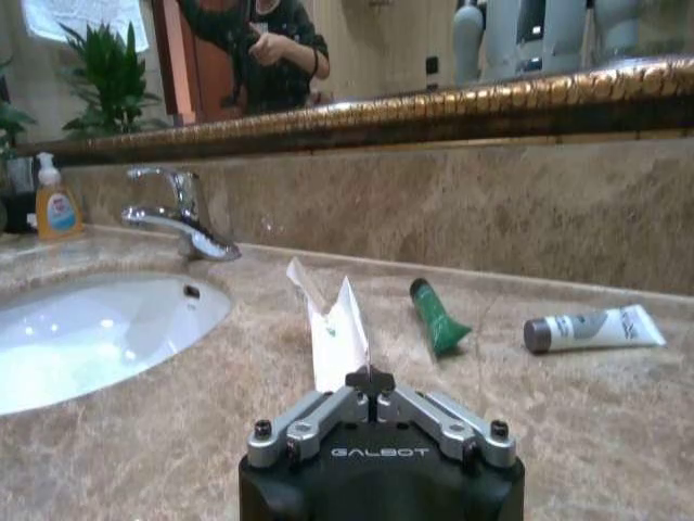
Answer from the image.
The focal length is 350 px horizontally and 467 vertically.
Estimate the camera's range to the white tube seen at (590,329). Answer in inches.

Approx. 11.7 in

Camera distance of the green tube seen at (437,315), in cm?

Approx. 33.1 cm

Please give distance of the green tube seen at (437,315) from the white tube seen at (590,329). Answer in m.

Approx. 0.127 m

